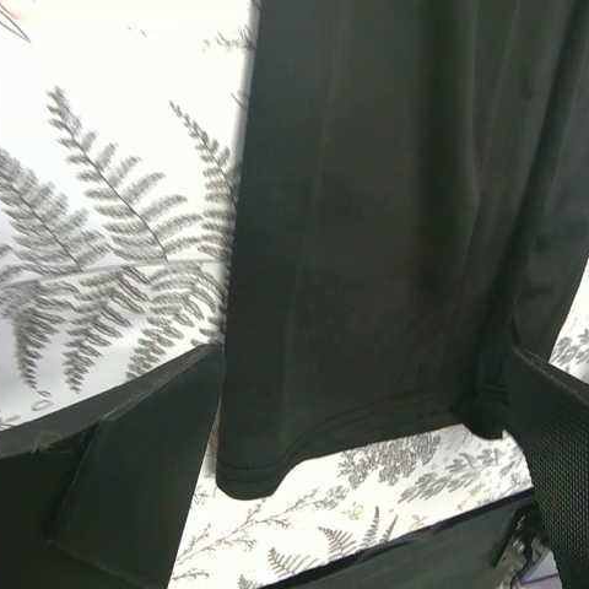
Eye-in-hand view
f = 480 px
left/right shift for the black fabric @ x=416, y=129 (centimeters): right by 2
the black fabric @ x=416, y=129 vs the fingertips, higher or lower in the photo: higher
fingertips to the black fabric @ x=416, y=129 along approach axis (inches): 4
